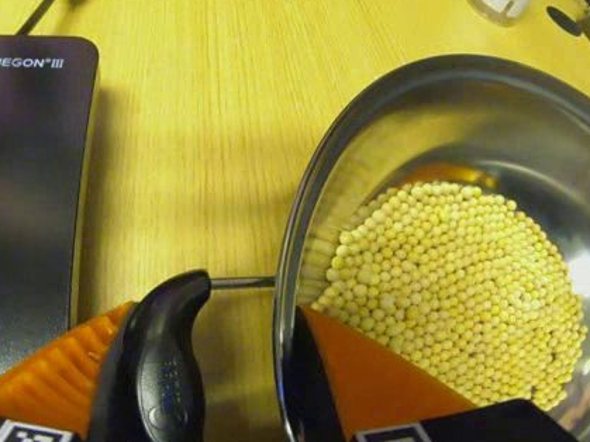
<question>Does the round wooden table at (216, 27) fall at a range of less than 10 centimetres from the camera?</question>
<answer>No</answer>
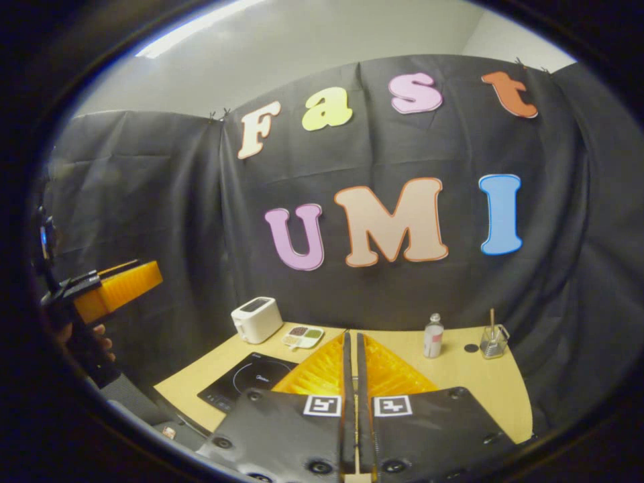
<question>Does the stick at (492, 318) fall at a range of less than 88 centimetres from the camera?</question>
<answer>Yes</answer>
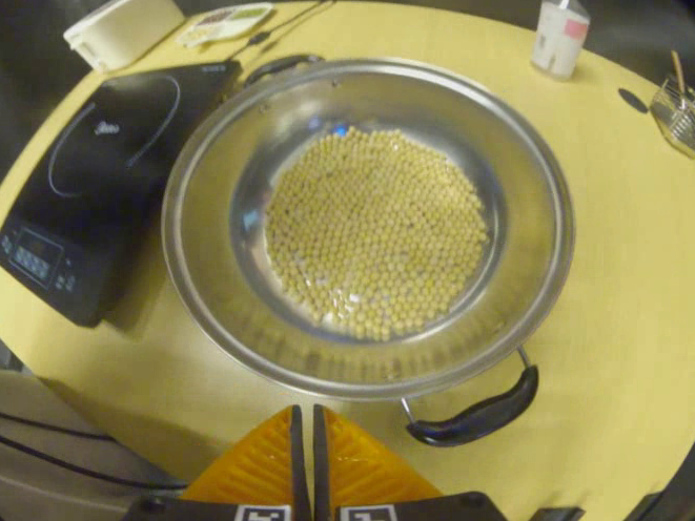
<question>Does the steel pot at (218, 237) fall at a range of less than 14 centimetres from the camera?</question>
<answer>No</answer>
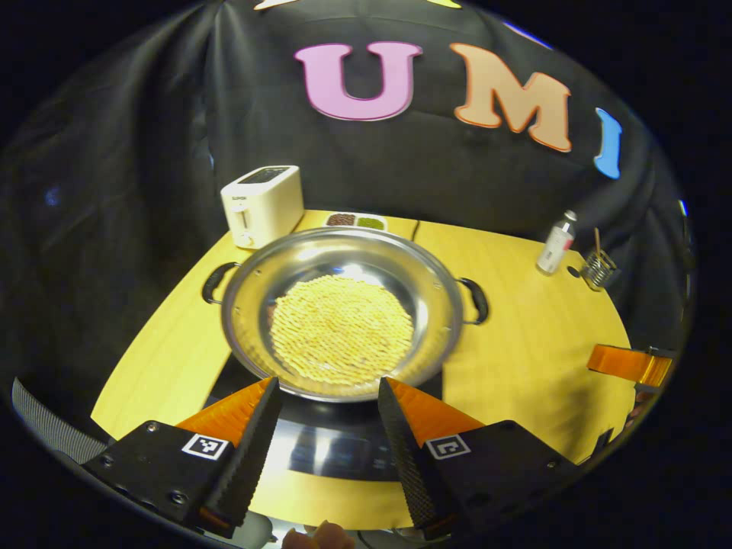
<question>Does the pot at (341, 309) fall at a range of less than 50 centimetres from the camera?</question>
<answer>Yes</answer>
